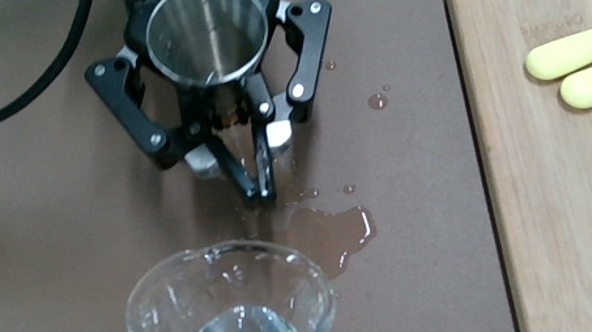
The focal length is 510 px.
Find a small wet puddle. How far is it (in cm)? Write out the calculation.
Location: (327, 233)
Edge pixels: (295, 209), (359, 250)
Apparent size = sqrt((359 - 295)^2 + (250 - 209)^2) = 76 px
Real size: about 4.6 cm
Depth = focal length * real size / apparent size = 510 * 4.6 / 76 = 30.9 cm
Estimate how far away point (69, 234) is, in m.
0.33
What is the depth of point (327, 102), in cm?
32.9
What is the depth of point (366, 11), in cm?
34.6
